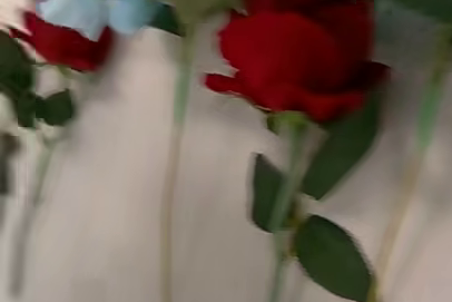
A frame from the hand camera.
- Is the big leaf at x=327, y=253 more than 0.7 inches wide, edge to edge?
- yes
- How far from the stem at x=429, y=109 is the close-up rose at x=284, y=45? Use a full sentence.
- The segment joining the close-up rose at x=284, y=45 and the stem at x=429, y=109 has a length of 3.2 inches.
- closer to camera: the big leaf at x=327, y=253 or the close-up rose at x=284, y=45? Use a full sentence.
- Comparing the big leaf at x=327, y=253 and the close-up rose at x=284, y=45, the smaller distance from the camera belongs to the close-up rose.
- If I'm looking through this camera, how far away is the stem at x=429, y=109? Use a full sentence.
- From the lens, the stem at x=429, y=109 is about 8.4 inches away.
